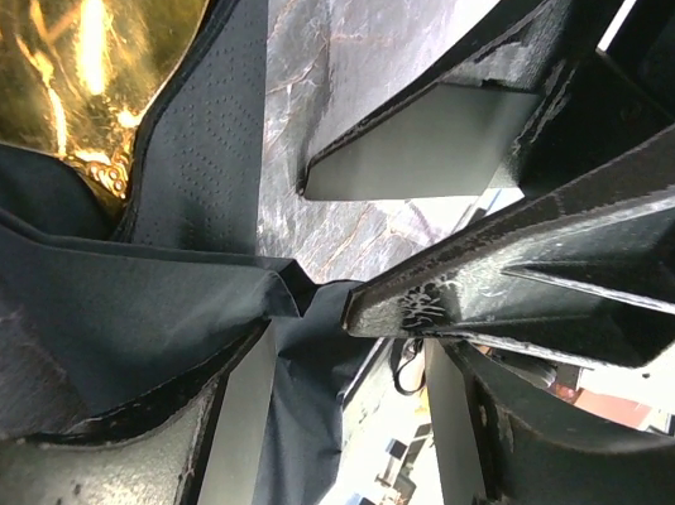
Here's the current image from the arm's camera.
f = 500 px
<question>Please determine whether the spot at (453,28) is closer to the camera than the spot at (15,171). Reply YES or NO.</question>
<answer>NO.</answer>
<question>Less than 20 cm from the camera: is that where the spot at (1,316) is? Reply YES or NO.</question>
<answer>YES.</answer>
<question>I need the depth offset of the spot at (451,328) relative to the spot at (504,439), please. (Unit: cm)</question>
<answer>4.6 cm behind.</answer>
